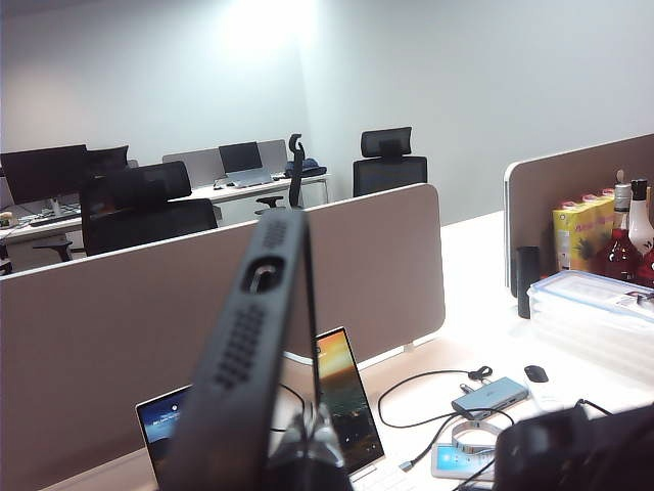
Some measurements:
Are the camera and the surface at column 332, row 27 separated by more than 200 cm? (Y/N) Y.
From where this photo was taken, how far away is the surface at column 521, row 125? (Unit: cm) 268.6 cm.
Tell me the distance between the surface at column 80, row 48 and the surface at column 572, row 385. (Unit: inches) 187.2 in.
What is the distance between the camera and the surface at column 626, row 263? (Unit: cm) 98.4 cm.
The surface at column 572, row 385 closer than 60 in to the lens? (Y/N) Y.
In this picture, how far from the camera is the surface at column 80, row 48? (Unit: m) 4.167 m.
